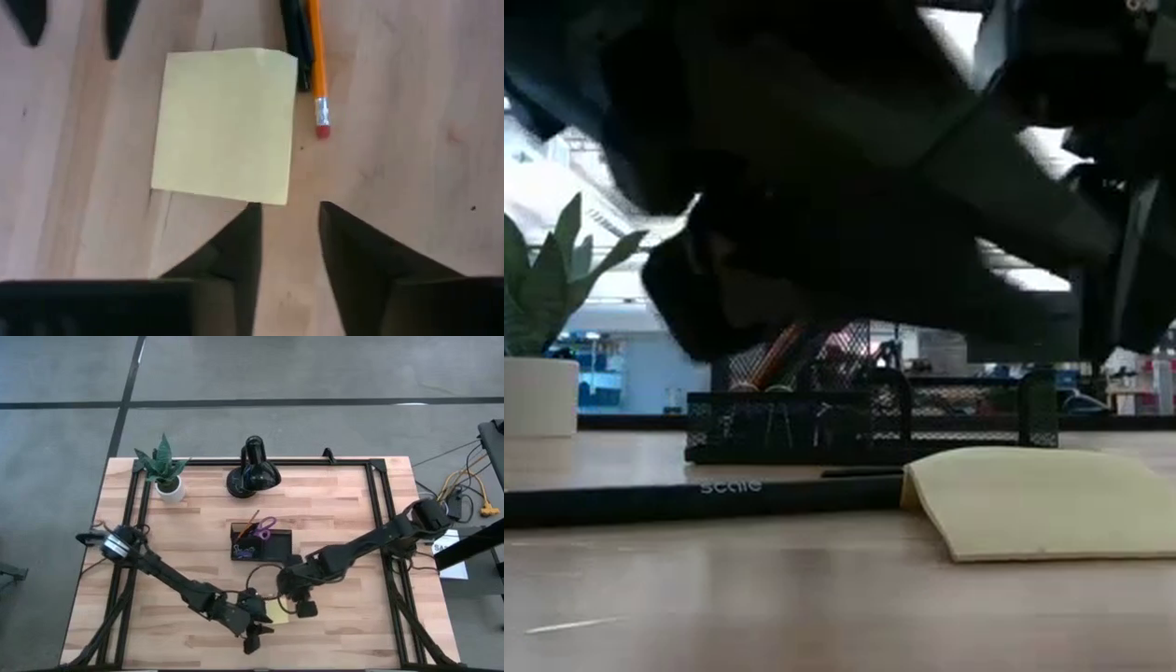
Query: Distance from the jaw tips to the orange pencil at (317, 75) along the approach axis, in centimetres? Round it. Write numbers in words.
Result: Six centimetres.
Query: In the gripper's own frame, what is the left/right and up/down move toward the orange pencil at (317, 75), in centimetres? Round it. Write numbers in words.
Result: Right: one centimetre and up: five centimetres.
